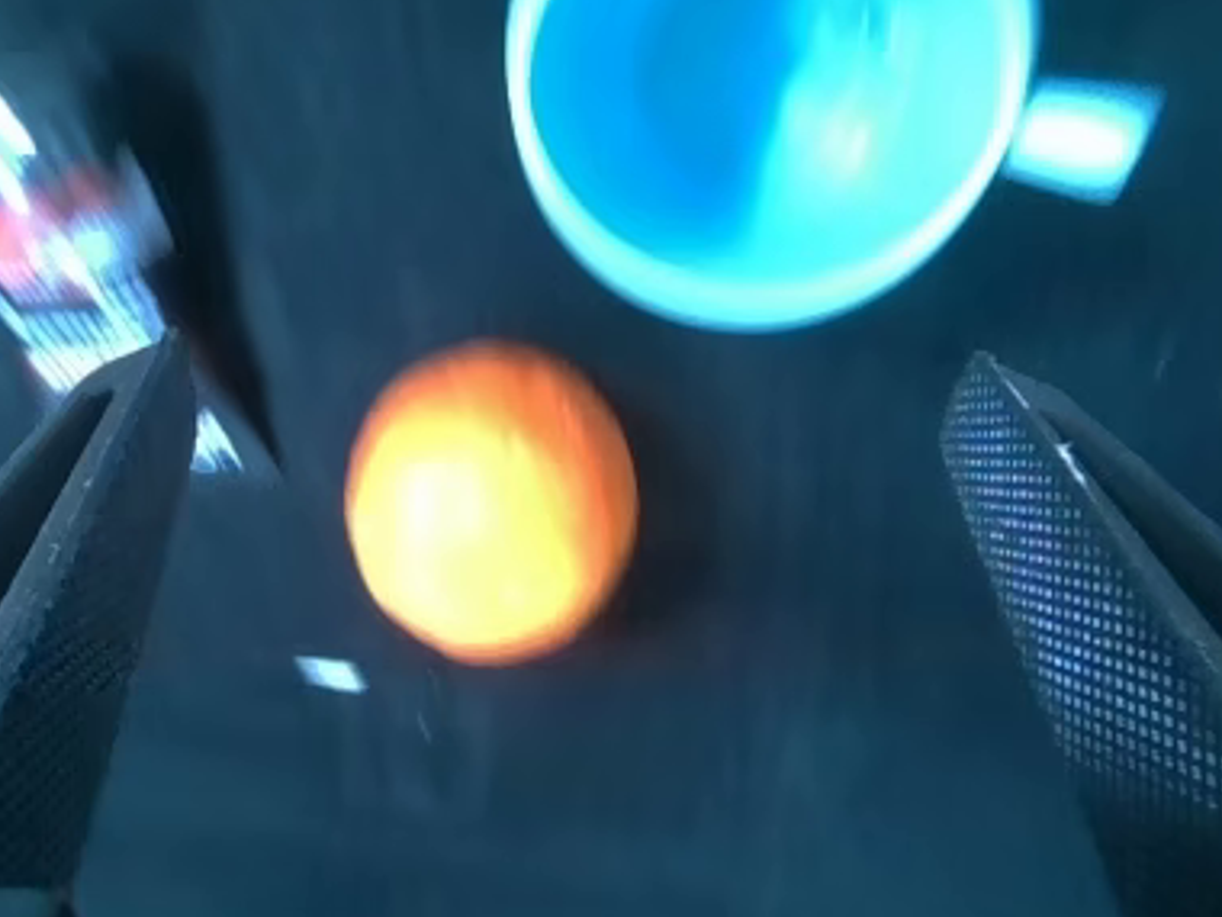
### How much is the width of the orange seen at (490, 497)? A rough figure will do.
7 centimeters

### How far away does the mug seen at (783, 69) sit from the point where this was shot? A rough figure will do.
25 centimeters

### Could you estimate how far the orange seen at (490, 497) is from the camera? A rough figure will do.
23 centimeters

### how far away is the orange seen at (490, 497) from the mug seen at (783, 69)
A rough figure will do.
12 centimeters

